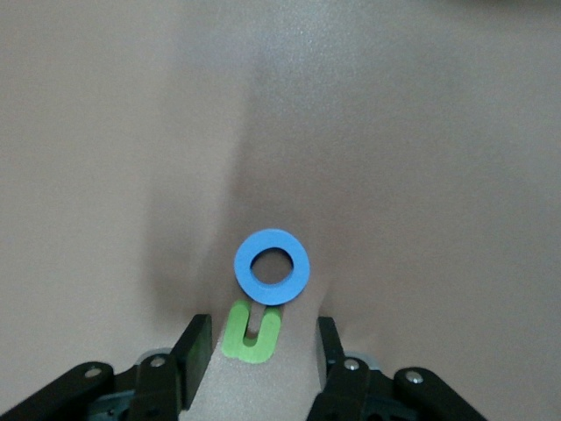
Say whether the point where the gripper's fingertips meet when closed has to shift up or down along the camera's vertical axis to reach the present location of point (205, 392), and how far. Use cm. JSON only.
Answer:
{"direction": "down", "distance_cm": 2.1}

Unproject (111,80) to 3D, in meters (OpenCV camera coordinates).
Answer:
(-0.076, -0.059, 0.149)

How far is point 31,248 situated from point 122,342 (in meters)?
0.060

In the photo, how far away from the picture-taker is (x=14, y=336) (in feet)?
0.515

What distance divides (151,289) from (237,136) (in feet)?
0.262

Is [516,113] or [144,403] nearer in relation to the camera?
[144,403]

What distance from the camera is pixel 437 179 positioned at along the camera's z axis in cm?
15.0

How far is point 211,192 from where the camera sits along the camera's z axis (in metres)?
0.152

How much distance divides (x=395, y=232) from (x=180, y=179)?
0.099 metres

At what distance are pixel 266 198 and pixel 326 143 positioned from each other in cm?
3.6

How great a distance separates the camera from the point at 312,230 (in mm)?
152

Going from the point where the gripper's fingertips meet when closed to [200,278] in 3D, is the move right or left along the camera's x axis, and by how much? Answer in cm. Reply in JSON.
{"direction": "left", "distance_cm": 2.7}

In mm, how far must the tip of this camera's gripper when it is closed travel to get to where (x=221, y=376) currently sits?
24

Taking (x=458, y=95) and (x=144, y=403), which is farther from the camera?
(x=458, y=95)

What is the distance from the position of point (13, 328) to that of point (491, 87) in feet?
0.794

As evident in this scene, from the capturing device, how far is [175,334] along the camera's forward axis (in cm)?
15.6

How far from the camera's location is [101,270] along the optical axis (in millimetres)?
154

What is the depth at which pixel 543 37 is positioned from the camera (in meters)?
0.146

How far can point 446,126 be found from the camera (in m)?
0.148

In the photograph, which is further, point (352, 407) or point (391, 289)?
point (391, 289)

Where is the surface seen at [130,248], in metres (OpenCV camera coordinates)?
(-0.069, 0.016, 0.154)

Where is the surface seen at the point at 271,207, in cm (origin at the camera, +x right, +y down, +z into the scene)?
(-0.5, -0.3, 15.2)

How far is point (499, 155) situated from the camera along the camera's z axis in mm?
149

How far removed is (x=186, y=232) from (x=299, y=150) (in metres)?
0.063

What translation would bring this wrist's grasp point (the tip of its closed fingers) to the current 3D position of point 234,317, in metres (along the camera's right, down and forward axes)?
(-0.011, -0.017, -0.015)
